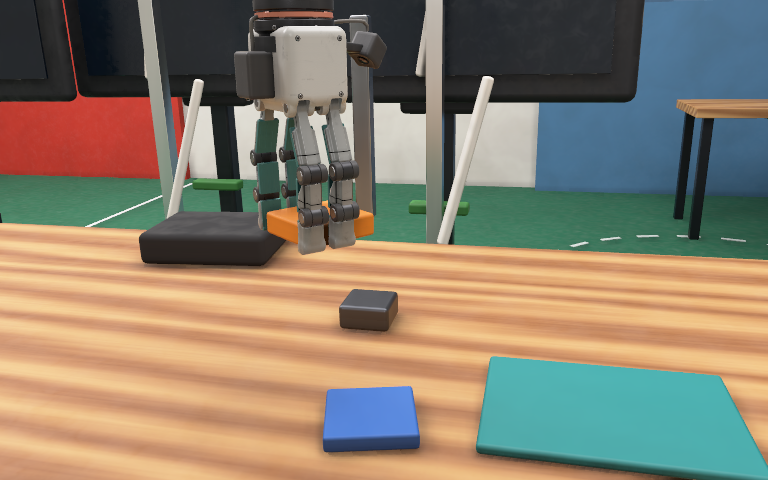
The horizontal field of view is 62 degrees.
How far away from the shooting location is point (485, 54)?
157.2 centimetres

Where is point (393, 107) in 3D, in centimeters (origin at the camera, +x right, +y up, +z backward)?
(7.4, 102.6, -497.9)

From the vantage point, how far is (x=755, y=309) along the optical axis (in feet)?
2.58

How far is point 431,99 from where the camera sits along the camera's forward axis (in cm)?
155.6

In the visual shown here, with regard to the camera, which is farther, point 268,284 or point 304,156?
point 268,284

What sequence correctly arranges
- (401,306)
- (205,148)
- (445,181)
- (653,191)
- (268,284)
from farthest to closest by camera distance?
(205,148) → (653,191) → (445,181) → (268,284) → (401,306)

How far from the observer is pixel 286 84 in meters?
0.49

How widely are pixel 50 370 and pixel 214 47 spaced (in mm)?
1456

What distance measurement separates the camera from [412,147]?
16.522 feet

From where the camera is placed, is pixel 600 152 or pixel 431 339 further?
pixel 600 152

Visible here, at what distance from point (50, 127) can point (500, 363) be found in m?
5.96

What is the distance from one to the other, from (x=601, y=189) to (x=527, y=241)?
1.40 meters

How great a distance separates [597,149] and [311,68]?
4463 mm

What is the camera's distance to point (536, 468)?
0.51m

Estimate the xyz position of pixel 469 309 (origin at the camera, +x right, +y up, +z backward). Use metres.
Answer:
(0.107, -0.087, -0.806)

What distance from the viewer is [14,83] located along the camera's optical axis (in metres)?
1.96

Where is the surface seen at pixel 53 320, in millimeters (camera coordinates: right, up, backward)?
(-412, -100, -801)

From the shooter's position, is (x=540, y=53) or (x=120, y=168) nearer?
(x=540, y=53)

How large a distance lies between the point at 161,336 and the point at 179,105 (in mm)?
4955

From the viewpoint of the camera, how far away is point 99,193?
504.0cm

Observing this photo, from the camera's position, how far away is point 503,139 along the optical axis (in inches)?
191.28

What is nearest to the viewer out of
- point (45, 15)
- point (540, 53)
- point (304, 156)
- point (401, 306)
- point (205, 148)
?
point (304, 156)

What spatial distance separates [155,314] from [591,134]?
427.1 cm
